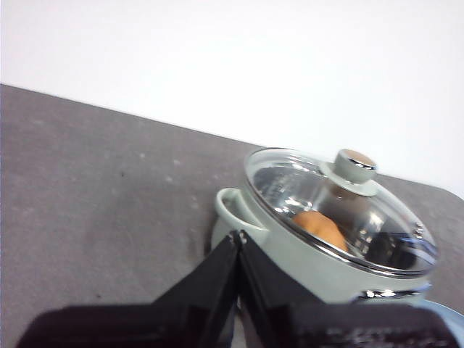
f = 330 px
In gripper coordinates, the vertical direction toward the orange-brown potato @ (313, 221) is down.
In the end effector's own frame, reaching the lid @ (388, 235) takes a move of 7.7 inches right, 6.0 inches down and 10.2 inches forward.
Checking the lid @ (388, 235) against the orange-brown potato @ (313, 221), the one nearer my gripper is the orange-brown potato.
